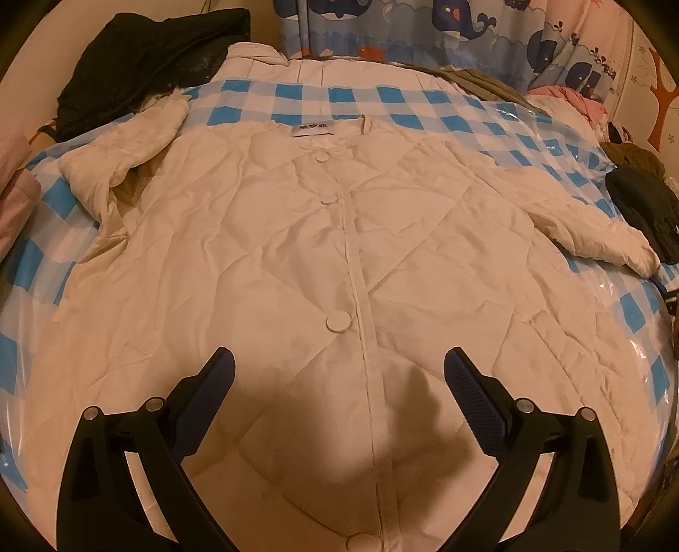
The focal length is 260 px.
Need the closer of the surface at x=216, y=318 and the surface at x=492, y=94 to the camera.
surface at x=216, y=318
The surface at x=499, y=346 closer than 21 cm to the lens? (Y/N)
Y
From the viewpoint of this shot, is the surface at x=380, y=441 under 4.8 cm away? (Y/N)
N
How far is the surface at x=499, y=346 located from the surface at x=216, y=318 in cm? Digits only.
18.5
i need the depth for the surface at x=414, y=215
(Unit: cm) Digits only.
23.1
If I'm looking through this camera, how far away is the surface at x=287, y=183 in cm? Digits only.
25.0
